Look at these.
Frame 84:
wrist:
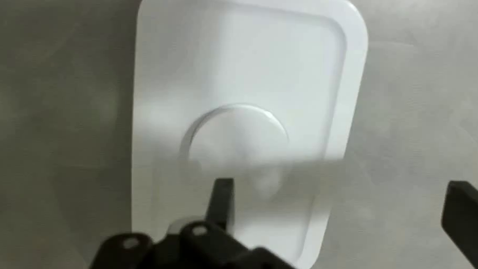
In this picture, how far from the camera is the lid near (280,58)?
That's 18.5 centimeters.
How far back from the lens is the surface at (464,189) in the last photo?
Roughly 13.9 centimeters from the viewpoint.
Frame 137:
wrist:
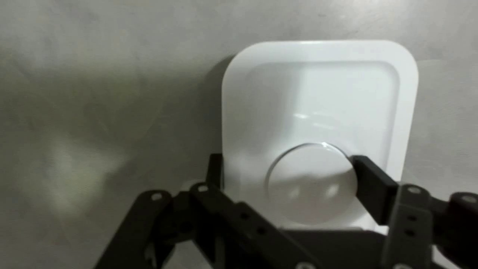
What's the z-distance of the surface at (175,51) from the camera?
About 17.6 centimeters.
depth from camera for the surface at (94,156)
Looks like 20.2 centimeters.
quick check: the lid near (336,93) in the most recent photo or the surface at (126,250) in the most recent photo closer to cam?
The surface at (126,250) in the most recent photo is closer.
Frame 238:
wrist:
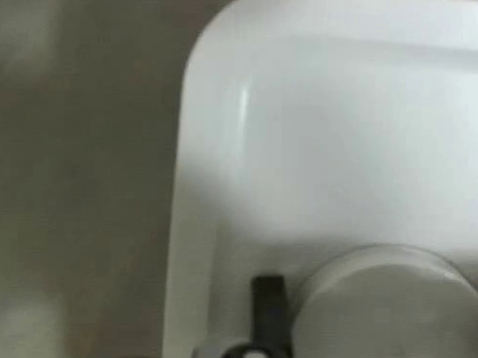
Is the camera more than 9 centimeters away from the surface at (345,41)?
yep
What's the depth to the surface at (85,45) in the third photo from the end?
21.1 centimeters.
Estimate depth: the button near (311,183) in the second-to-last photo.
Estimated at 16.5 centimeters.
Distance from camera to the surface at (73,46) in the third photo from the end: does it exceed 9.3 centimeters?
yep
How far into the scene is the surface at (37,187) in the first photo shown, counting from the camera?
About 23.8 centimeters.
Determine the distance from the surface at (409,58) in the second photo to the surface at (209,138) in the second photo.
About 13.0 centimeters, straight-line.
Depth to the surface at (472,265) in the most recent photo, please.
16.8 centimeters from the camera.
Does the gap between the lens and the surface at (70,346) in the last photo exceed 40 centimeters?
nope
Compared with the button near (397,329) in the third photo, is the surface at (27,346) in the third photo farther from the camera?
yep
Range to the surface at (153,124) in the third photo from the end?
Its depth is about 19.1 centimeters.
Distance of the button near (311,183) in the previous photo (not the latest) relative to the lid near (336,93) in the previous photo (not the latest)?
5.4 centimeters or so.
